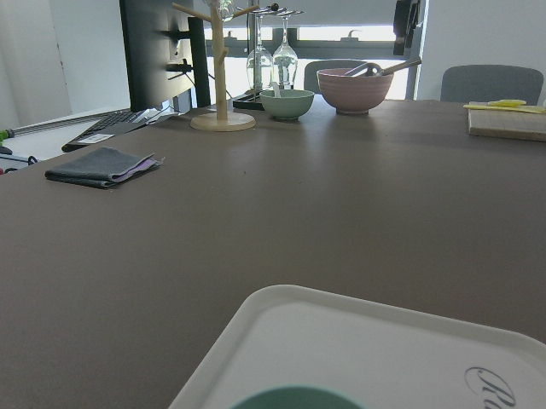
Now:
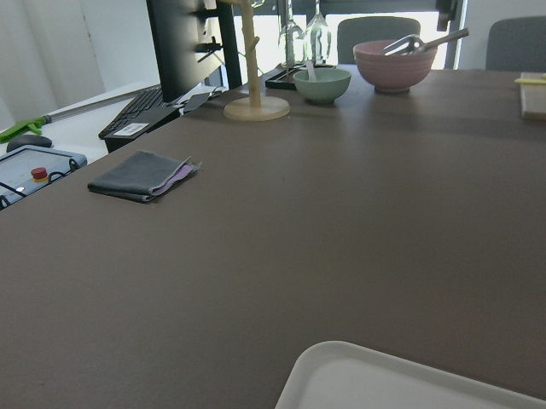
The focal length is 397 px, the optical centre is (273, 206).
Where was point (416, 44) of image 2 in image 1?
[374, 70]
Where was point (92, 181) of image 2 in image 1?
[51, 169]
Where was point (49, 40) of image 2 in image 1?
[19, 66]
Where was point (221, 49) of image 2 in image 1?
[191, 71]
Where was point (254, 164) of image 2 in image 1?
[217, 162]
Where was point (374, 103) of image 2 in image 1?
[335, 121]
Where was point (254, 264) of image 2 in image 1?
[211, 235]
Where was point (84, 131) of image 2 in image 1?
[46, 145]
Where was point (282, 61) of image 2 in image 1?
[250, 88]
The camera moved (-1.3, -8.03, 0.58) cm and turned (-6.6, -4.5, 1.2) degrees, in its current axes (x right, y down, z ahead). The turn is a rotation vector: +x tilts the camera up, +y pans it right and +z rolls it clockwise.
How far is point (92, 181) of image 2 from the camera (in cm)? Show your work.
Same point in image 1: (51, 169)
Lens distortion: small
Without the rotation = (51, 169) rotated by (6.6, 4.5, -1.2) degrees = (86, 129)
Disparity in y = 129 - 181 = -52 px
Pixels from centre = 129 - 206 = -77 px
Depth = (focal length × move down - pixels from centre × move ahead) / disparity = (397 × (-8.03) - (-77) × 0.58) / (-52) = (-3187.91 - (-44.66)) / (-52) = -3143.25 / (-52) = 60.4 cm
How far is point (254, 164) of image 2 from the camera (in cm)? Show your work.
Same point in image 1: (217, 162)
Lens distortion: small
Without the rotation = (217, 162) rotated by (6.6, 4.5, -1.2) degrees = (246, 116)
Disparity in y = 116 - 164 = -48 px
Pixels from centre = 116 - 206 = -90 px
Depth = (focal length × move down - pixels from centre × move ahead) / disparity = (397 × (-8.03) - (-90) × 0.58) / (-48) = (-3187.91 - (-52.2)) / (-48) = -3135.71 / (-48) = 65.3 cm
